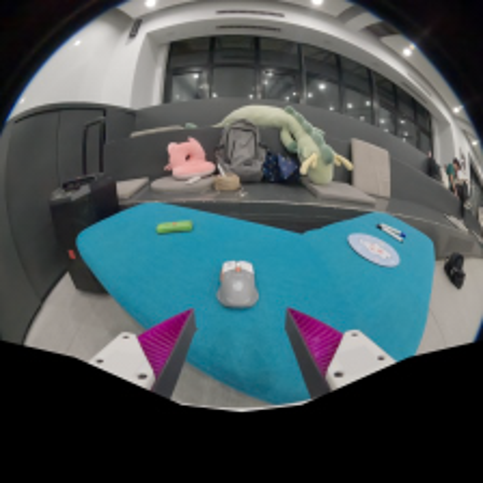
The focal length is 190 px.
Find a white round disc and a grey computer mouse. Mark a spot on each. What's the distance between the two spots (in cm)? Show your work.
White round disc: at (374, 249), depth ≈ 48.4 cm
Grey computer mouse: at (236, 283), depth ≈ 30.5 cm
Offset in the image plane ≈ 42.6 cm
Depth offset = 48.4 - 30.5 = 17.9 cm
Total distance = √(offset in the image plane² + depth offset²) = √(42.6² + 17.9²) = 46.2 cm
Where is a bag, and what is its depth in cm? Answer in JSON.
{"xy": [244, 152], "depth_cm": 113.8}
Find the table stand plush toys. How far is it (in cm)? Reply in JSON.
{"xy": [190, 156], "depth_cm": 120.0}
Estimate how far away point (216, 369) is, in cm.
21.2
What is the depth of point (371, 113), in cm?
212.0
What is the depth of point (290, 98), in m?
2.200
